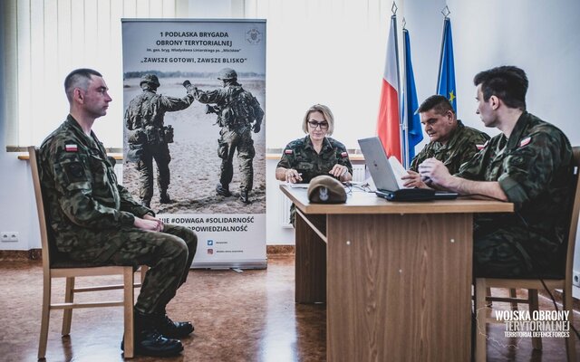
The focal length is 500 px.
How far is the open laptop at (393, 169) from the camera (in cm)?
185.7
